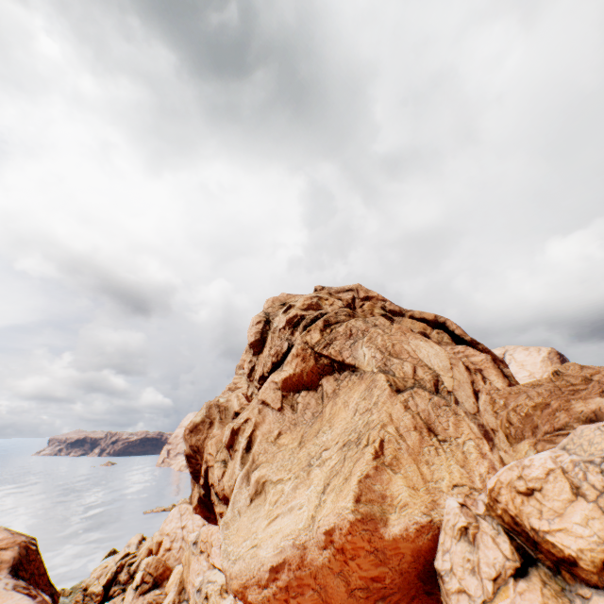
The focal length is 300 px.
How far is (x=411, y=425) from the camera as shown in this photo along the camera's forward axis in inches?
762

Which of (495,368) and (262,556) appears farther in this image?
(495,368)

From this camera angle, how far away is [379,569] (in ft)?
48.5

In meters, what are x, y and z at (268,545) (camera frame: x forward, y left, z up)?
(15.31, 1.70, -12.32)

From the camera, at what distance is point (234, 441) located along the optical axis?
22.7m

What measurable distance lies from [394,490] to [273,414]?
10016mm

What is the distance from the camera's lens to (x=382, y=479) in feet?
54.6

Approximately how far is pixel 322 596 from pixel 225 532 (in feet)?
19.6

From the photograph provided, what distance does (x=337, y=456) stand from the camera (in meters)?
18.5

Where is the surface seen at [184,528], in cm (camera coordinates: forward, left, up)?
(4547, 1769, -3403)

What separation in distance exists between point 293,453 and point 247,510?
162 inches

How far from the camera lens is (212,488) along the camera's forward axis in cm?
2505

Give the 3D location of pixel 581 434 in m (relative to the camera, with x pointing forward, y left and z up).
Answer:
(14.52, -13.46, -6.38)

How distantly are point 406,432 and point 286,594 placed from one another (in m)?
10.3

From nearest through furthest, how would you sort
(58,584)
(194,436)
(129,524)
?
(194,436) < (58,584) < (129,524)

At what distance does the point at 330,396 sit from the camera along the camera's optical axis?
23469mm

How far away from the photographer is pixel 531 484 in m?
13.3

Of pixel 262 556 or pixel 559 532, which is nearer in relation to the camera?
pixel 559 532

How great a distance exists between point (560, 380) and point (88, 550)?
3224 inches

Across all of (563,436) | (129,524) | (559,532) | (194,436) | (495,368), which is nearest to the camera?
(559,532)

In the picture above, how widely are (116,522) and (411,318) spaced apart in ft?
286

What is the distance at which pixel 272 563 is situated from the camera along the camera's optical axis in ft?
48.2

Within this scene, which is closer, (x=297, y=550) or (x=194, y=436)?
(x=297, y=550)
